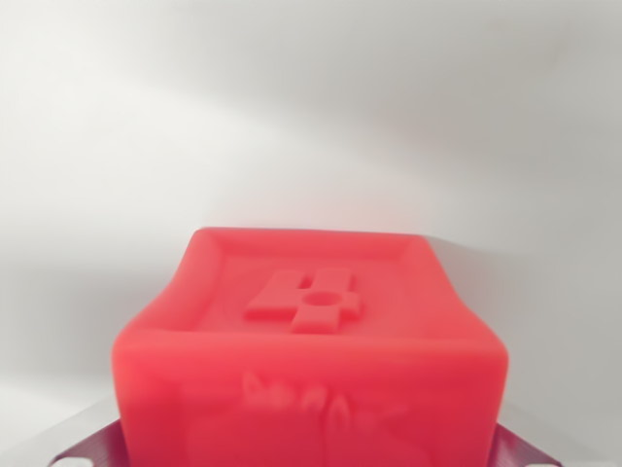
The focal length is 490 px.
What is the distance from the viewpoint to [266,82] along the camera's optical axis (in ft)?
0.348

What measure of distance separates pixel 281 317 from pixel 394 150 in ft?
0.161

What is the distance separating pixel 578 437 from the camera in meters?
0.130

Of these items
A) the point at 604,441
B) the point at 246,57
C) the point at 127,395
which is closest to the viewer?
the point at 127,395

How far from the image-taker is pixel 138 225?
0.115m

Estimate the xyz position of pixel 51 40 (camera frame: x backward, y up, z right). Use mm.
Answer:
(-104, 41, -56)

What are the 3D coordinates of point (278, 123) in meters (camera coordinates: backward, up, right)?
(-0.108, 0.025, -0.009)

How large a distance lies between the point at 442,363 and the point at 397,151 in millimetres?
55

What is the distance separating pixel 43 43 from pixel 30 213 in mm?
38

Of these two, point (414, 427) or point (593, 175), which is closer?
point (414, 427)

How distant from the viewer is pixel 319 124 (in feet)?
0.355

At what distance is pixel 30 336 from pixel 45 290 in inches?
0.53

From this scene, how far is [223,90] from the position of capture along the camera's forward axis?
4.20 inches

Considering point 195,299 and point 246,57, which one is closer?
point 195,299

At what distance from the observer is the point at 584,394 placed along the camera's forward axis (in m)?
0.126

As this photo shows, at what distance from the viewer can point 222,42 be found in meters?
0.104

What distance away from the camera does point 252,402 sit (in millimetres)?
71

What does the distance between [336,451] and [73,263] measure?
0.259 feet

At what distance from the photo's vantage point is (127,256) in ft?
0.385

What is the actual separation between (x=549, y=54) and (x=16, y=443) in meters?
0.162

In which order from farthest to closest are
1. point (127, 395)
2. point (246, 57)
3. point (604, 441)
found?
1. point (604, 441)
2. point (246, 57)
3. point (127, 395)

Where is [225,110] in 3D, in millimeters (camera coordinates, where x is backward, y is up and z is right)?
(-108, 27, -20)
